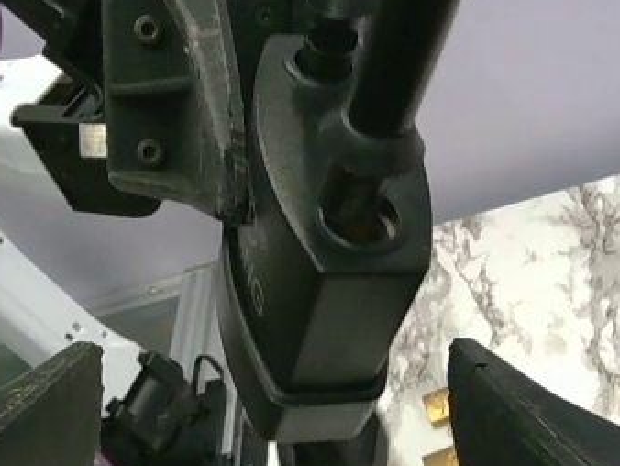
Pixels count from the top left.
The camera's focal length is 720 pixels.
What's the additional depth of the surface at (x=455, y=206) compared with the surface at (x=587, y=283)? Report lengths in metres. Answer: 0.158
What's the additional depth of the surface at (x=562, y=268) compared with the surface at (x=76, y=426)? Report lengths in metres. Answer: 0.566
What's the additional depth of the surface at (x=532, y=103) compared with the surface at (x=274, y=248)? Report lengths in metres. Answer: 0.640
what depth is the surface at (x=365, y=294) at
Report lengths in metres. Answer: 0.099
